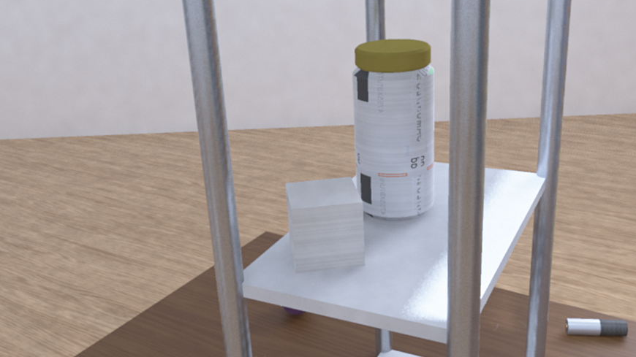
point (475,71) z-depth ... 34.9 centimetres.
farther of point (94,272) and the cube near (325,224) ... Point (94,272).
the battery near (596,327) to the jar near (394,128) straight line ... 43.3 centimetres.
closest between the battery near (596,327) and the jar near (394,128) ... The jar.
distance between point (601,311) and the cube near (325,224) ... 184.8 centimetres.
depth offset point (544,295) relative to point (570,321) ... -13.7 centimetres.
